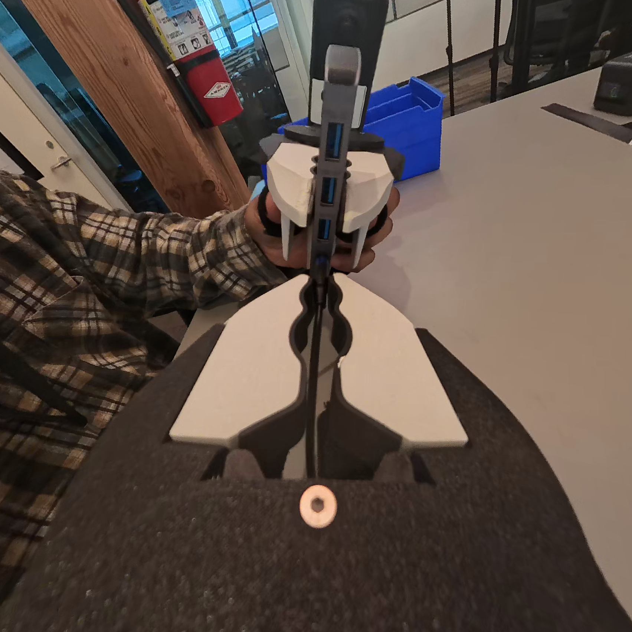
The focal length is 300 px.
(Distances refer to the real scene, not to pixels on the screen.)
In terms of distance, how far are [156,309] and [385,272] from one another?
33.0 centimetres

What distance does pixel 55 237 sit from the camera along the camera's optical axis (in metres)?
0.341

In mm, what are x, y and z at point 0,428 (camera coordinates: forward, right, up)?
(265, -269, -95)

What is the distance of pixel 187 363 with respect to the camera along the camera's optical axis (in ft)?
0.269

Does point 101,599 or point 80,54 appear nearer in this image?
point 101,599

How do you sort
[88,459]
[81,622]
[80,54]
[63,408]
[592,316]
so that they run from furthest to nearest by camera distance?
1. [80,54]
2. [63,408]
3. [592,316]
4. [88,459]
5. [81,622]

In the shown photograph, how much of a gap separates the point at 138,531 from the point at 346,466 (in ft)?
0.620

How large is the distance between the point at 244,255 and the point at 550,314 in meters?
0.285

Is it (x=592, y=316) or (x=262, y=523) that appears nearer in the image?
(x=262, y=523)

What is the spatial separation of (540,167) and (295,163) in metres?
0.404

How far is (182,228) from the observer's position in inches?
14.90

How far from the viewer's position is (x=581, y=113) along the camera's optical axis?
1.451ft

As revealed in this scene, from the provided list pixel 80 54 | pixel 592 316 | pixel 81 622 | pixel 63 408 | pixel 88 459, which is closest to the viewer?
pixel 81 622

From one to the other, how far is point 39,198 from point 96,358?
0.194 meters

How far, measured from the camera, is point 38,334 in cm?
30.4

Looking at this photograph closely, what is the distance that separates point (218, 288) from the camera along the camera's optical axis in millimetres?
385

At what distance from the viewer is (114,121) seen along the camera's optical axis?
0.671m

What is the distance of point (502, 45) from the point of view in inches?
148.95

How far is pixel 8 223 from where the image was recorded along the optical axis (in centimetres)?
30.5

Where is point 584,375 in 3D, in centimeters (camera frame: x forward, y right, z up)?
(20.2, 18.2, -3.9)

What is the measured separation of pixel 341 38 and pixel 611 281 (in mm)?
277

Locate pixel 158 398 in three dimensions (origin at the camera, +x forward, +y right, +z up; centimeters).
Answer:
(7.3, -3.7, -1.9)
